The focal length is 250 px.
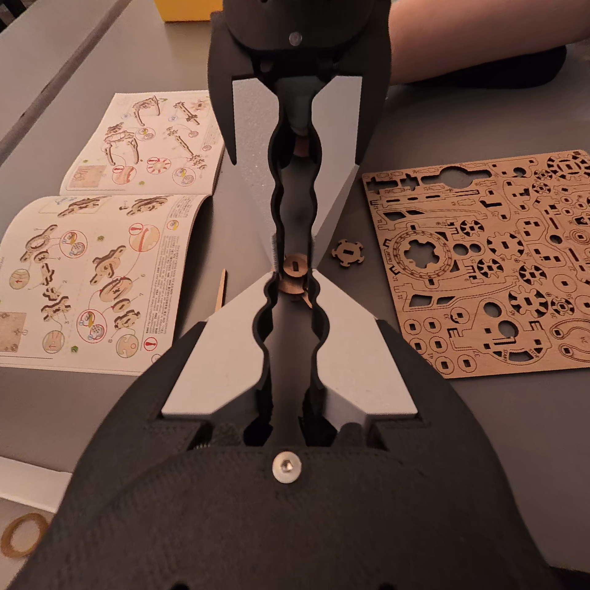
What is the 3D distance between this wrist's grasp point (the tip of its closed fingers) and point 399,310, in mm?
73

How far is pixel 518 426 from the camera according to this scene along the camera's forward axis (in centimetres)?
13.2

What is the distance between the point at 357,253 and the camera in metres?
0.178

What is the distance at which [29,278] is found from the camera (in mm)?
176

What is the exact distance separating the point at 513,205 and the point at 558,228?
32 millimetres

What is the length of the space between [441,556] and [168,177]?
270 millimetres

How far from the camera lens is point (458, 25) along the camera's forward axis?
203mm

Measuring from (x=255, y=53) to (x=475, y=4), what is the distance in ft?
0.686

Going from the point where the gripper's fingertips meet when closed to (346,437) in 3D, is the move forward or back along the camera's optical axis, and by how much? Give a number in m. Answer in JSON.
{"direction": "back", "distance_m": 0.095}

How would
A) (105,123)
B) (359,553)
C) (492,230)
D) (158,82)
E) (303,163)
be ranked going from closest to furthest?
(359,553) < (492,230) < (303,163) < (105,123) < (158,82)

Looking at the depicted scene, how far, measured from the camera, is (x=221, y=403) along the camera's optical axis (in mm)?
66

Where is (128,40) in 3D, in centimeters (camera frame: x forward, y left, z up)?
(33.7, 22.7, 34.6)

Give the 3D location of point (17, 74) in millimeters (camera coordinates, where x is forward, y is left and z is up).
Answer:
(321, 360, 286)

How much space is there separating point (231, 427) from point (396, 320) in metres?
0.129

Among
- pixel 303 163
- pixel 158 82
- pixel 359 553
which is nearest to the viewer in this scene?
pixel 359 553

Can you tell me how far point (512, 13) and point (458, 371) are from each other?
29.1 centimetres

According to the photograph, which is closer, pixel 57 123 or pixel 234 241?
pixel 234 241

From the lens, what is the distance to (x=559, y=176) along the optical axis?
193 mm

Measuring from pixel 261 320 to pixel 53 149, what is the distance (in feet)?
1.055

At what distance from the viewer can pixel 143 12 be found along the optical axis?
36.9cm

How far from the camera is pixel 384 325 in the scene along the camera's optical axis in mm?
92

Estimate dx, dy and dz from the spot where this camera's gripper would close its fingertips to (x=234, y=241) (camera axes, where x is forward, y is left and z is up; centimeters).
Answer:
(4.1, 4.7, 2.8)

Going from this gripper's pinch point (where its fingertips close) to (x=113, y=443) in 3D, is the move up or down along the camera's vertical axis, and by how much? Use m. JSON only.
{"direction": "down", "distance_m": 0.049}

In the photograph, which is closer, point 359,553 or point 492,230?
point 359,553

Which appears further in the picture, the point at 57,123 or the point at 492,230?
the point at 57,123

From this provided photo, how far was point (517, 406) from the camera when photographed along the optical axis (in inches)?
5.34

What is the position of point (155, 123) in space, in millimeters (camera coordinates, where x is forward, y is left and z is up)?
(258, 146, 179)
